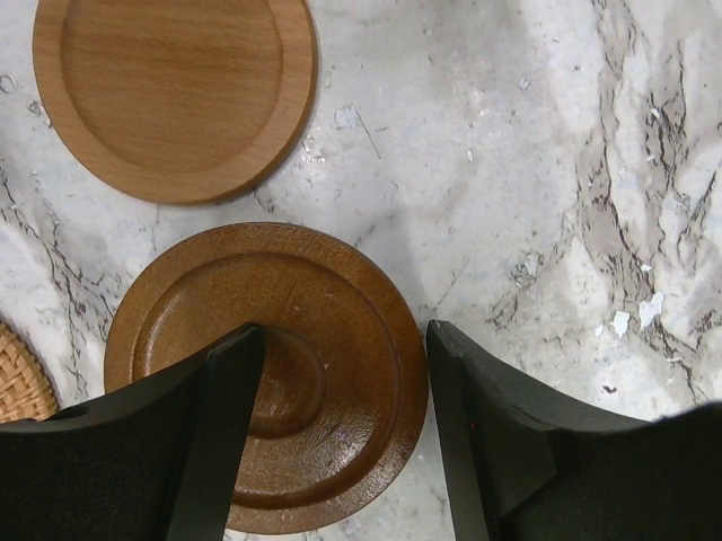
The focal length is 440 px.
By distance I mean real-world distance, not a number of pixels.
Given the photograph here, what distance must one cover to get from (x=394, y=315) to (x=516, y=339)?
0.149 feet

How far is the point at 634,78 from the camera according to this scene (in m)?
0.14

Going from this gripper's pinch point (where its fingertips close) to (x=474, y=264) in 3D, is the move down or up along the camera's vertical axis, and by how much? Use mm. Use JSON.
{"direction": "up", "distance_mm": 23}

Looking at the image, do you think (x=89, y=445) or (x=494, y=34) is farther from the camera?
(x=494, y=34)

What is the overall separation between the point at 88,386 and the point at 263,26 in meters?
0.14

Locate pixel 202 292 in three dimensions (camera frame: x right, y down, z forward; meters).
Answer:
(-0.054, 0.005, 0.146)

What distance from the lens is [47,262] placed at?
0.15 m

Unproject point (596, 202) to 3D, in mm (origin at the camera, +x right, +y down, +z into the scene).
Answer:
(77, -25, 147)

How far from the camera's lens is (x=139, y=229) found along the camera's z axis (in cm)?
15.2

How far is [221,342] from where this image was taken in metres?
0.12

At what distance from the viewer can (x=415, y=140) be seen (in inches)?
5.73

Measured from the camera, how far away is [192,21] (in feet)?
0.45

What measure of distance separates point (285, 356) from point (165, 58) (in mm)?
103

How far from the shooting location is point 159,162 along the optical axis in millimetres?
142

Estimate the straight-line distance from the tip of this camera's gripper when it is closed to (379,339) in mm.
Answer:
13

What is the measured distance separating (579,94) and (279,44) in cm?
9.7

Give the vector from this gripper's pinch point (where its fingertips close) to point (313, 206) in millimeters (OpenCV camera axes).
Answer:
(-10, -42, 0)

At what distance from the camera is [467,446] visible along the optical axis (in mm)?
96

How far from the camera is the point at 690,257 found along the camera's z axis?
0.15 metres

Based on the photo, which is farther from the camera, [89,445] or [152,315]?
[152,315]

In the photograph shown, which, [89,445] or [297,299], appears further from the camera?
[297,299]

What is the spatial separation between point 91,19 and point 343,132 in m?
0.09

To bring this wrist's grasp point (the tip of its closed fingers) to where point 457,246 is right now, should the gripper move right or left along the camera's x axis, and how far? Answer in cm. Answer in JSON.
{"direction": "right", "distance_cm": 3.9}

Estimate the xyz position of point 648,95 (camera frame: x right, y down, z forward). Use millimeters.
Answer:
(92, -59, 142)
